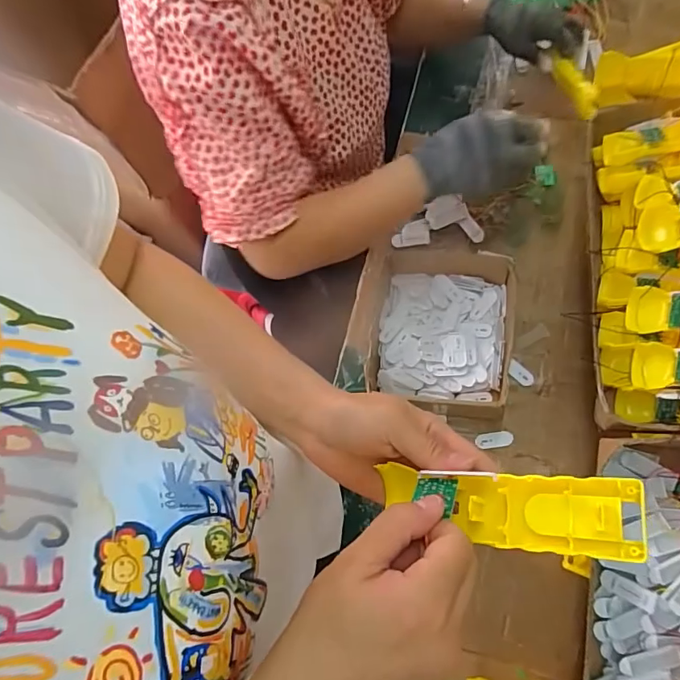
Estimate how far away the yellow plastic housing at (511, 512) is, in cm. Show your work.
Endpoints: (384, 503), (646, 522)
Physical span ≈ 15.8 cm
Span in the image = √((646 − 384)² + (522 − 503)²) = 263 px
Focal length ≈ 470 px
Distance from the camera = focal length × physical span ÷ span in the image = 470 × 15.8 ÷ 263 = 28.2 cm
